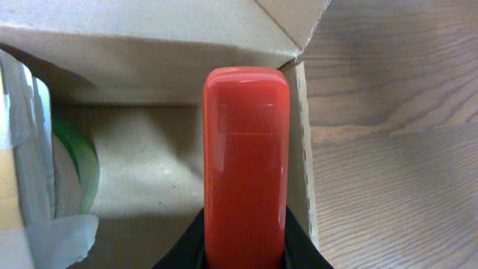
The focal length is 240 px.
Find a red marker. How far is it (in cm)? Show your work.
Location: (246, 90)
Opposite edges: (205, 168), (287, 168)
Apparent span = 287 - 205 = 82 px
Actual span ≈ 2.0 cm
Depth = focal length · actual span / apparent span = 240 · 2.0 / 82 = 5.9 cm
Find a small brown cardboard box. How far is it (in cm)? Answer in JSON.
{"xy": [123, 55], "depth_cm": 9.7}
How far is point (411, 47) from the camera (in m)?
0.29
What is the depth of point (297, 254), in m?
0.06
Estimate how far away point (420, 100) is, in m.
0.28
